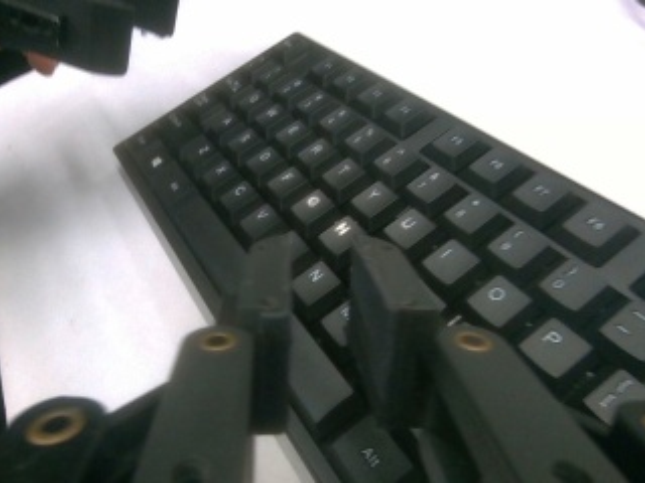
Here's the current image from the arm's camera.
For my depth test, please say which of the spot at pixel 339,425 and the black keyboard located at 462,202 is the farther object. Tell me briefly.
The black keyboard located at 462,202 is further away.
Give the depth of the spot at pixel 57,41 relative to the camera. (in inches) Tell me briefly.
I'd estimate 5.4 inches.
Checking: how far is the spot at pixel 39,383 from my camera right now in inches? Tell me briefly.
Close to 6.6 inches.
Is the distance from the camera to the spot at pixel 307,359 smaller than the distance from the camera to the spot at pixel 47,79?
yes
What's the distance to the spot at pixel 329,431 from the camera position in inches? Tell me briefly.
Roughly 4.9 inches.
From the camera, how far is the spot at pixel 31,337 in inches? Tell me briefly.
About 7.2 inches.
